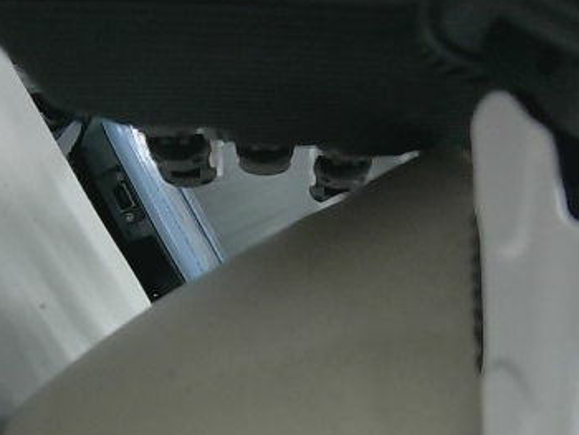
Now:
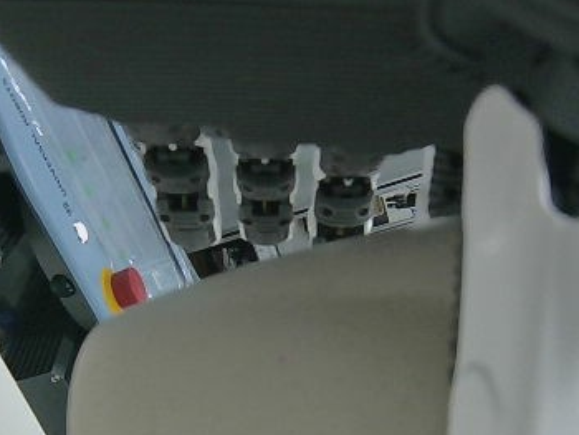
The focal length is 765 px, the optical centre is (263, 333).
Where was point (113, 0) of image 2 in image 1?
on the gripper
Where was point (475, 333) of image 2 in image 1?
moved
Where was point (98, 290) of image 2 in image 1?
hidden
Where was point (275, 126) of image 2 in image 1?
on the gripper
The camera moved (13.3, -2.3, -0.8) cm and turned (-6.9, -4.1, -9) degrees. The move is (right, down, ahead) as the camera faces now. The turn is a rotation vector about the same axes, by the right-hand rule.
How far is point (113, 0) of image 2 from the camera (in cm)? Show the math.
Match in image 1: it moves with the camera, so can't triangulate
Depth ≈ 7.6 cm
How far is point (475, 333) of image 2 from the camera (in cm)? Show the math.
Match in image 1: it moved, so can't triangulate
Depth ≈ 8.3 cm
